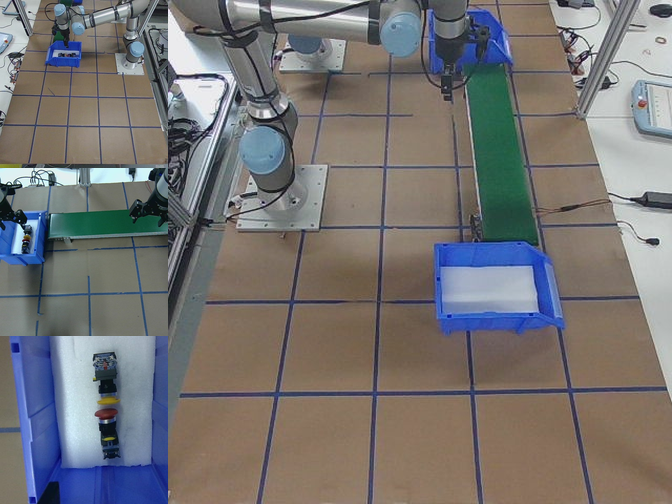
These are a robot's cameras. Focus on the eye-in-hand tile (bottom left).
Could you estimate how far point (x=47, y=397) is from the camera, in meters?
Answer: That's 0.311 meters.
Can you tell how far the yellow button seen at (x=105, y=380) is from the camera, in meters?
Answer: The camera is 0.299 meters from the yellow button seen at (x=105, y=380).
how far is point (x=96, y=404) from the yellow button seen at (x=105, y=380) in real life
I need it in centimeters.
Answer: Around 5.2 centimeters, point to point.
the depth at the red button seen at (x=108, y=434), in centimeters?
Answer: Around 31.2 centimeters.
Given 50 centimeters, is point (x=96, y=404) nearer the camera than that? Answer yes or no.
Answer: yes
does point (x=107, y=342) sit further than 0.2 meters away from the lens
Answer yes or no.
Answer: yes
